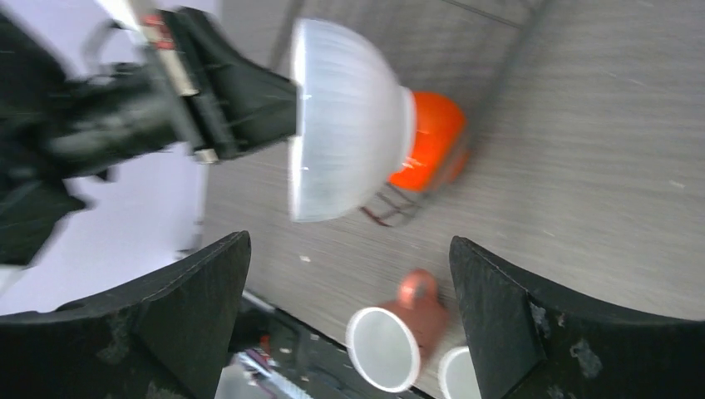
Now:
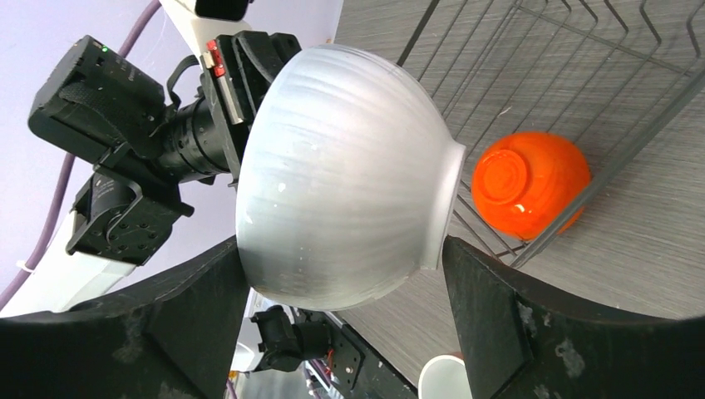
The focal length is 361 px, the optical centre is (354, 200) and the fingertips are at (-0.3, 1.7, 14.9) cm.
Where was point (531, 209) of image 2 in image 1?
[425, 163]
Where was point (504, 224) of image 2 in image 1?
[403, 180]
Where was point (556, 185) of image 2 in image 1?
[441, 139]
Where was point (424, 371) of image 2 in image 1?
[354, 328]
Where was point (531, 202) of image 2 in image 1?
[424, 157]
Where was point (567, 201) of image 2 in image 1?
[451, 151]
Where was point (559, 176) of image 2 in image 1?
[442, 130]
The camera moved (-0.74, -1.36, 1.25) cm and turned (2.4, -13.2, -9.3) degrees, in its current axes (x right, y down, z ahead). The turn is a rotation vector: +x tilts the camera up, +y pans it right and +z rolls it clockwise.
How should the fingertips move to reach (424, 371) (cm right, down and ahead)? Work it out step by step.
In image 1: (354, 328)
Lens distortion: small, but the shift is too small to rely on once the turn is undone
Estimated depth ≈ 35.0 cm
Right of the camera ≈ 6.8 cm
Down from the camera ≈ 16.8 cm
Offset = (right, down, depth) − fingertips = (6.8, 16.8, 35.0) − (-0.3, 1.7, 14.9) = (7.1, 15.1, 20.1) cm
Between the fingers? no
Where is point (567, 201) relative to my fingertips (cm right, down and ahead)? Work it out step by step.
In image 1: (451, 151)
Lens distortion: small, but the shift is too small to rely on once the turn is undone
Estimated depth ≈ 31.3 cm
Right of the camera ≈ 18.7 cm
Down from the camera ≈ 0.1 cm
Offset = (right, down, depth) − fingertips = (18.7, 0.1, 31.3) − (-0.3, 1.7, 14.9) = (19.0, -1.6, 16.4) cm
Between the fingers? no
